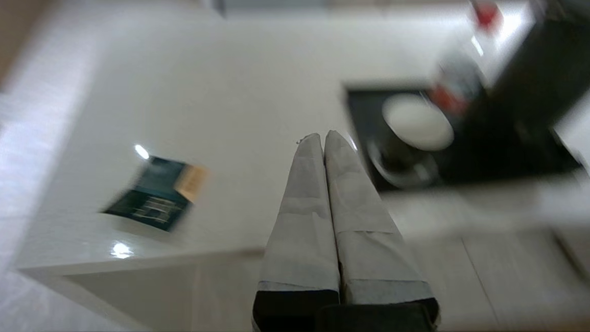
Q: Give the pixel coordinates of the tray. Return JSON.
A: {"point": [363, 108]}
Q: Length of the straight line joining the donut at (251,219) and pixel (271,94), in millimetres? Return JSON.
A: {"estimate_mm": null}
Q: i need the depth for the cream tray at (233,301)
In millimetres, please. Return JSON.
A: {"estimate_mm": null}
